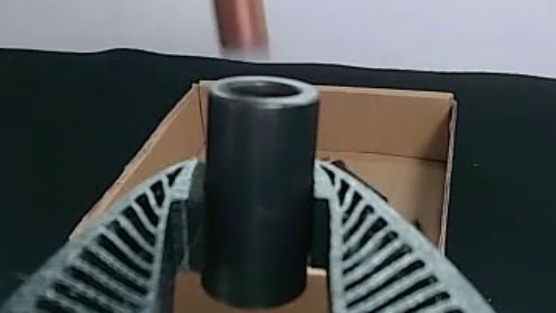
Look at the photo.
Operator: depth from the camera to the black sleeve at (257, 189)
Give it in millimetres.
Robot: Approximately 115 mm
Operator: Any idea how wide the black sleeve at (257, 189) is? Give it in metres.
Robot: Approximately 0.021 m
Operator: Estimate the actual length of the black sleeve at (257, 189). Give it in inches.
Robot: Approximately 1.6 in
